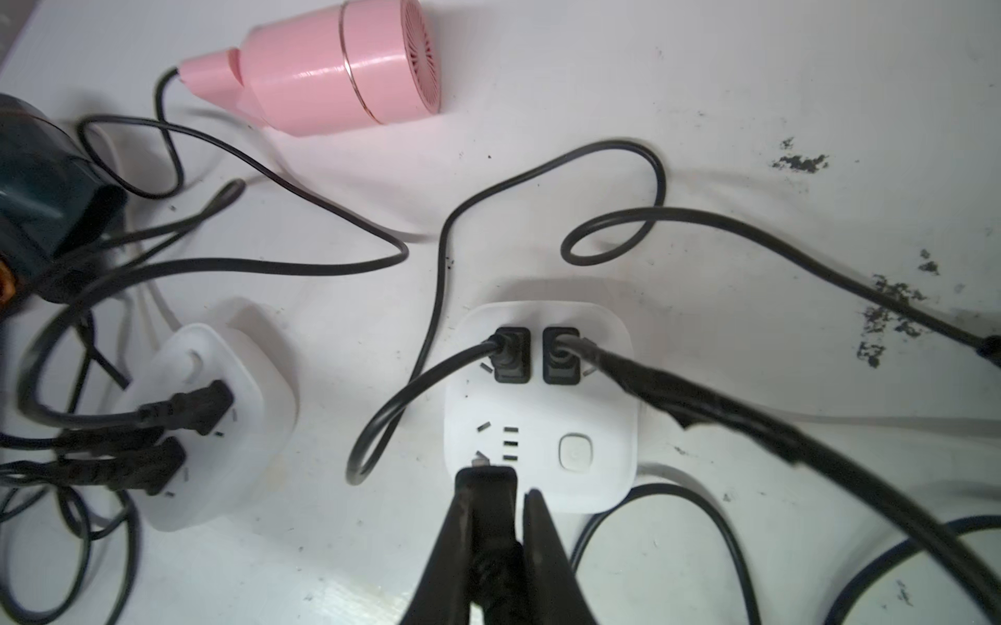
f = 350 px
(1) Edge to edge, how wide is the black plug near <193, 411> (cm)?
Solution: 2.1 cm
